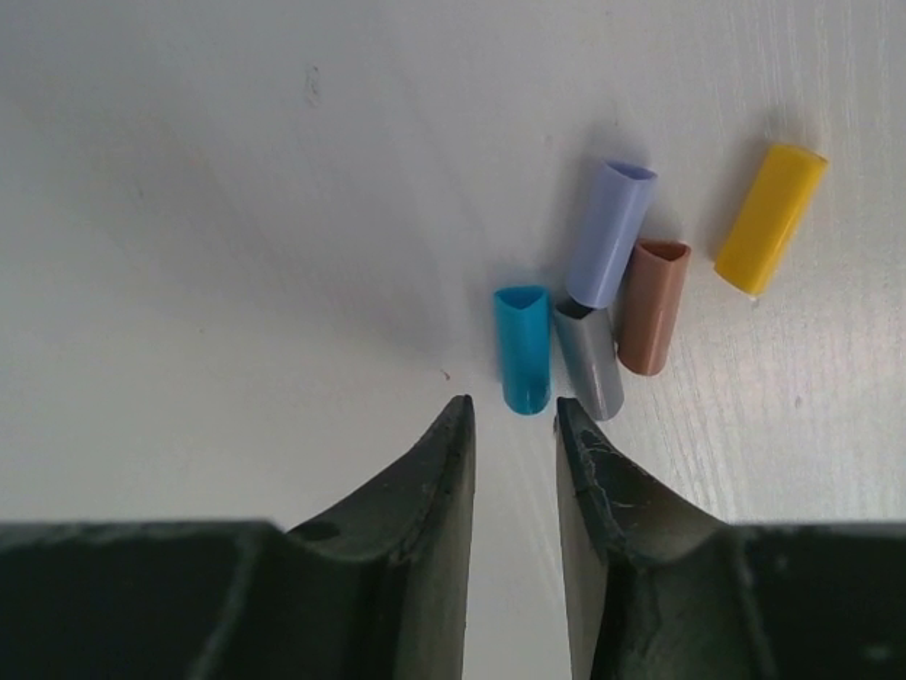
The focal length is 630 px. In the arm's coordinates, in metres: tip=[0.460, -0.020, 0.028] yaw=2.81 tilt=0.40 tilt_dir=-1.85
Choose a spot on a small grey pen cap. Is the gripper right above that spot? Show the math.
Small grey pen cap: pixel (581, 324)
Going straight down, the gripper lands at: (517, 396)
Gap right in the picture ≈ 0.015 m
Gap up in the picture ≈ 0.021 m
Picture right, in the arm's axes = (cos(yaw), sin(yaw)) = (cos(2.81), sin(2.81)) = (-0.946, 0.326)
Picture up, in the arm's axes = (-sin(yaw), cos(yaw)) = (-0.326, -0.946)
Move = gap right × picture right + gap up × picture up = 0.015 × (-0.946, 0.326) + 0.021 × (-0.326, -0.946) = (-0.021, -0.015) m
Goal = tip + move = (0.460, -0.020) + (-0.021, -0.015) = (0.439, -0.035) m
Length of the move = √((-0.021)² + (-0.015)²) = 0.026 m
Lined up (within 0.02 m)? 0.026 ≥ 0.02, so no
